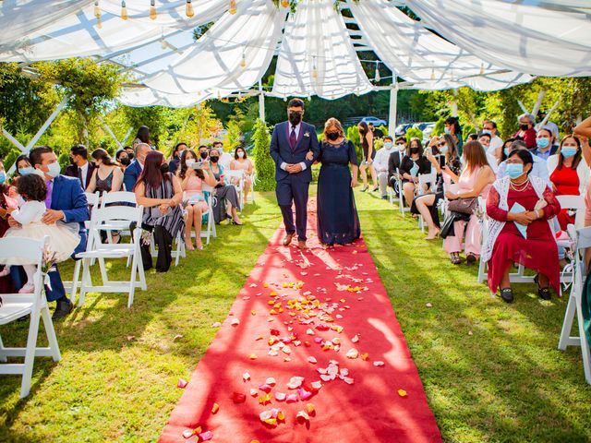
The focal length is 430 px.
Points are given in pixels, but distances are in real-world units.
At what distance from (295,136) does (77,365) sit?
4541 millimetres

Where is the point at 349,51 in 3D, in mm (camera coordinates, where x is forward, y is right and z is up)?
(11953, 1486, 4685)

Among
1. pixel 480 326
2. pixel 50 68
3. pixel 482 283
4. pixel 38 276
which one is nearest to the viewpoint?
pixel 38 276

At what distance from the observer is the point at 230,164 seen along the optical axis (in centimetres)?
1143

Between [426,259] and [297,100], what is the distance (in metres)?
3.15

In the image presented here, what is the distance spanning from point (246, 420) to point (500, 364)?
6.62 ft

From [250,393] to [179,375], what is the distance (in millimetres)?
648

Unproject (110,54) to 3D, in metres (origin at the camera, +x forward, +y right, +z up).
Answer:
(8.61, -3.67, 3.30)

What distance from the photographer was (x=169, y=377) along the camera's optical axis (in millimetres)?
3309

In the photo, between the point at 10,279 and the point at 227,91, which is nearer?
the point at 10,279

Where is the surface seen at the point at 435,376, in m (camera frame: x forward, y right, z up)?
(3.23, 1.04, -1.15)

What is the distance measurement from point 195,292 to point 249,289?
0.65 metres

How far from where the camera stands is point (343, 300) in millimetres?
4824

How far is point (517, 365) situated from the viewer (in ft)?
11.0

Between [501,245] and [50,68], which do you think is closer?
[501,245]

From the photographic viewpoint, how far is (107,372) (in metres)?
3.39

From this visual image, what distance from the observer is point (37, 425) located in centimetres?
276

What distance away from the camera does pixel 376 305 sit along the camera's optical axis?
467cm

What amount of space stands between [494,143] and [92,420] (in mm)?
8380

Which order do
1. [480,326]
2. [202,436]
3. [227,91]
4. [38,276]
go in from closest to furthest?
[202,436] → [38,276] → [480,326] → [227,91]

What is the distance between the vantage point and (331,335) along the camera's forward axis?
400 cm

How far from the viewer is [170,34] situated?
309 inches
